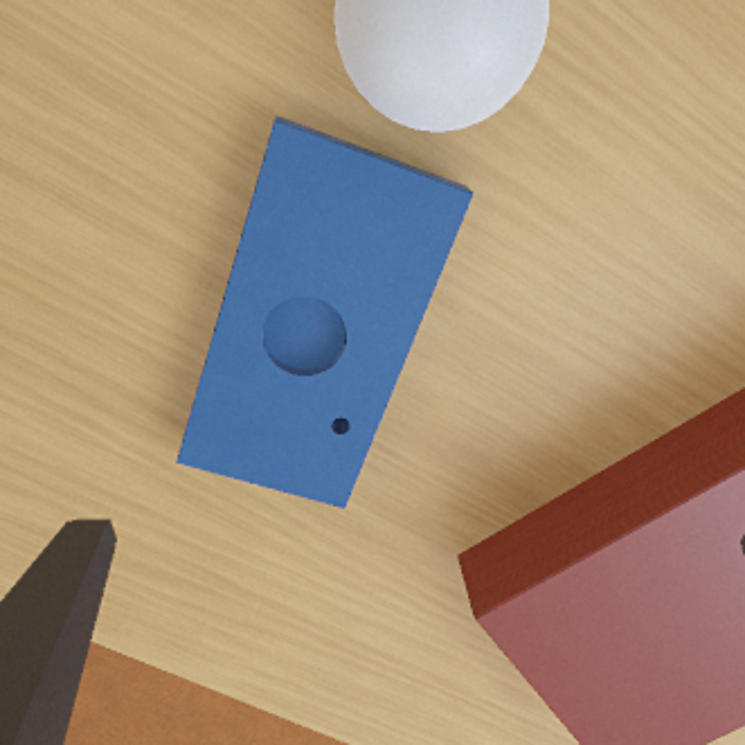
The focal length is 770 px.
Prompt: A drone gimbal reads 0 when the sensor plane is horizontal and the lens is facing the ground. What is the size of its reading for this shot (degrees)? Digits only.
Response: 23

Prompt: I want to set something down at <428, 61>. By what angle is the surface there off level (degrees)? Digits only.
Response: 24

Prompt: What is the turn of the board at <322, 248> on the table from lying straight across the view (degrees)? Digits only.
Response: 70

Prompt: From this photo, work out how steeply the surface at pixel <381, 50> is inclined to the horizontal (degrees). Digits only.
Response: 43

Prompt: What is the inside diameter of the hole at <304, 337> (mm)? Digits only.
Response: 29

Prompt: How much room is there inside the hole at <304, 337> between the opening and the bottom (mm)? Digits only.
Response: 6

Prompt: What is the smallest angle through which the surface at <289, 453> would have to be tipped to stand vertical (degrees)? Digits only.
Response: 90

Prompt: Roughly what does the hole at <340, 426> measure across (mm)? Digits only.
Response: 7

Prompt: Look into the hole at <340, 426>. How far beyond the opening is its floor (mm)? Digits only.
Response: 11

